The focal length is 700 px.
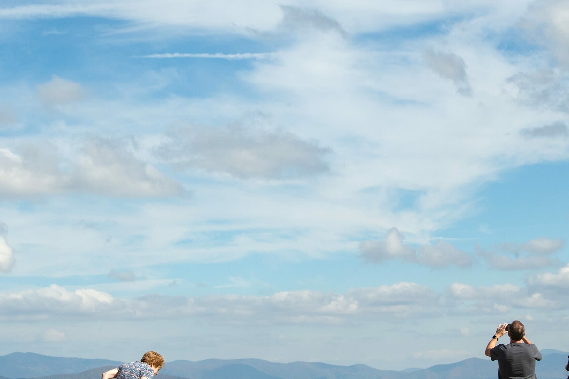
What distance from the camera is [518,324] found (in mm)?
10478

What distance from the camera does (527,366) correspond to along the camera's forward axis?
10.4 m

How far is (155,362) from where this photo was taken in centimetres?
1025

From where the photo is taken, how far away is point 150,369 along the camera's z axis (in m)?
10.1
